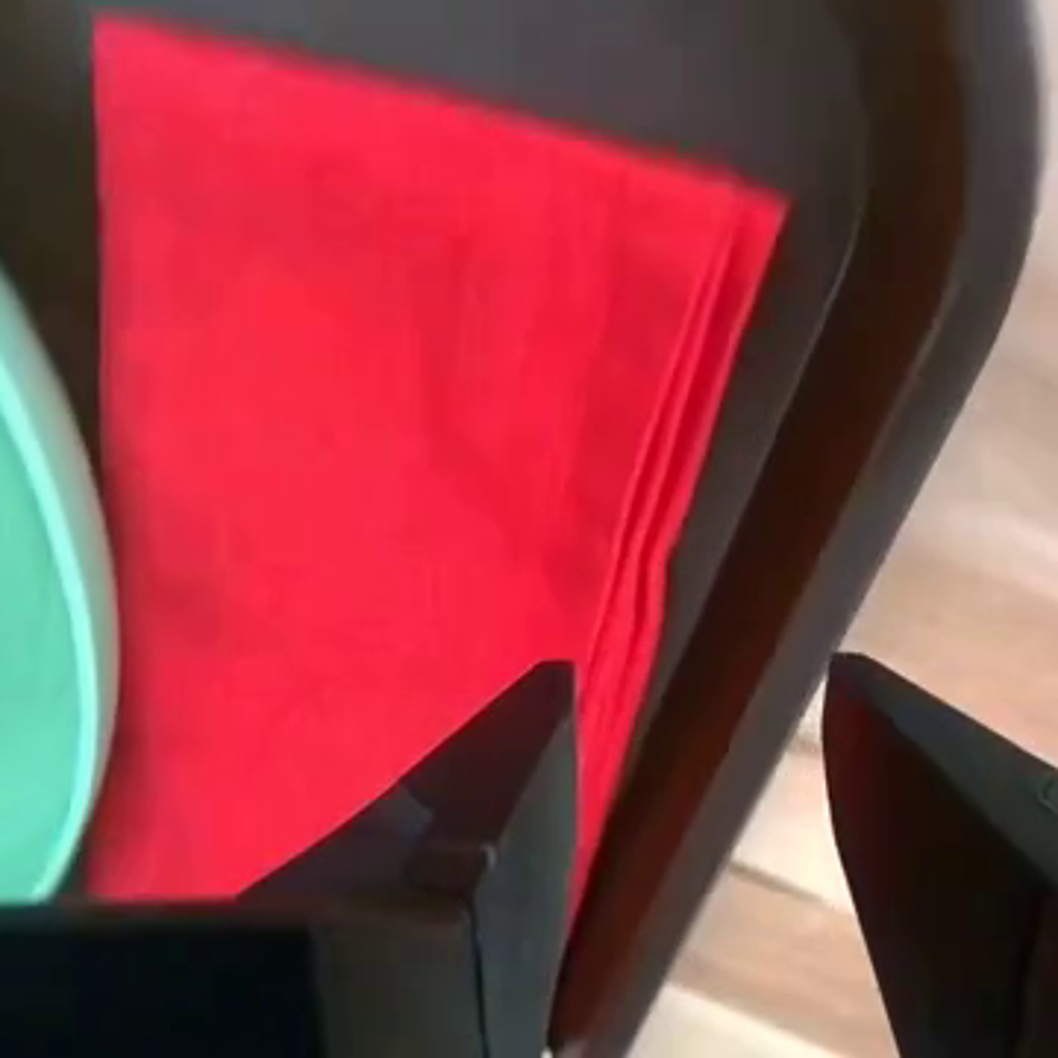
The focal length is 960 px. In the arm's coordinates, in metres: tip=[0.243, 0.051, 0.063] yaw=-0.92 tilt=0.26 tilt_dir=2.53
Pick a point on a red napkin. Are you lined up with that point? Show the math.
Red napkin: pixel (427, 289)
Where the gripper would land: (757, 474)
Error right in the picture ≈ -0.058 m
Error up in the picture ≈ 0.031 m
Picture right, in the arm's axes = (cos(yaw), sin(yaw)) = (cos(-0.92), sin(-0.92)) = (0.606, -0.796)
Picture up, in the arm's axes = (-sin(yaw), cos(yaw)) = (0.796, 0.606)
Move = error right × picture right + error up × picture up = -0.058 × (0.606, -0.796) + 0.031 × (0.796, 0.606) = (-0.010, 0.065) m
New position = tip + move = (0.243, 0.051) + (-0.010, 0.065) = (0.233, 0.116) m
Length of the move = √((-0.010)² + 0.065²) = 0.066 m
Lined up (within 0.02 m)? 0.066 ≥ 0.02, so no
